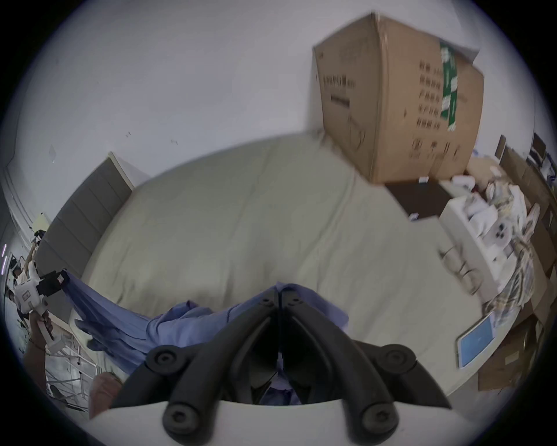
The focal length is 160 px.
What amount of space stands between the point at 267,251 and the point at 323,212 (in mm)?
177

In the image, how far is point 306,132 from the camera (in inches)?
33.66

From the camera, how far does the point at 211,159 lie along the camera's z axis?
84.0cm

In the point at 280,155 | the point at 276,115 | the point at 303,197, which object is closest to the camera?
the point at 303,197

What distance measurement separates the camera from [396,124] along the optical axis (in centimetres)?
30.8

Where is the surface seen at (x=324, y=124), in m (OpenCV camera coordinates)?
(0.267, -0.575, 0.830)

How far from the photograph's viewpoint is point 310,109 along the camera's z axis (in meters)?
0.79

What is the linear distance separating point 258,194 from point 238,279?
27.7 cm

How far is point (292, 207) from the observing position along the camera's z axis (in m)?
0.45

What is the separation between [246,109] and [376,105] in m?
0.72

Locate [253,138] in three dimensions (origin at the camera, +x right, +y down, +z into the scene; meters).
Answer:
(-0.151, -0.510, 0.900)

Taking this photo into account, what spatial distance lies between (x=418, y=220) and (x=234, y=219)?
0.51m

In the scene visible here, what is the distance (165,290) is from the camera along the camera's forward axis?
1.106 feet

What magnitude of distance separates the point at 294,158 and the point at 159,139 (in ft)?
2.96

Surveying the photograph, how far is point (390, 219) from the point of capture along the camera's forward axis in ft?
1.18

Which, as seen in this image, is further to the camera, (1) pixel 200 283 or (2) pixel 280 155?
(2) pixel 280 155

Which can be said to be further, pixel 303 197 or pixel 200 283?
pixel 303 197

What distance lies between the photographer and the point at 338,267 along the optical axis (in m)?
0.31

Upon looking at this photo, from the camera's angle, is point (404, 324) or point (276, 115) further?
point (276, 115)

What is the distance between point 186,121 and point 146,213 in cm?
58.1

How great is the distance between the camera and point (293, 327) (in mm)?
74

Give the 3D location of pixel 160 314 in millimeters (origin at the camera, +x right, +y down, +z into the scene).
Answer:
(-282, 219, 289)

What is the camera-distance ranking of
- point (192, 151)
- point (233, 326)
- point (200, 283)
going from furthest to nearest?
point (192, 151), point (200, 283), point (233, 326)
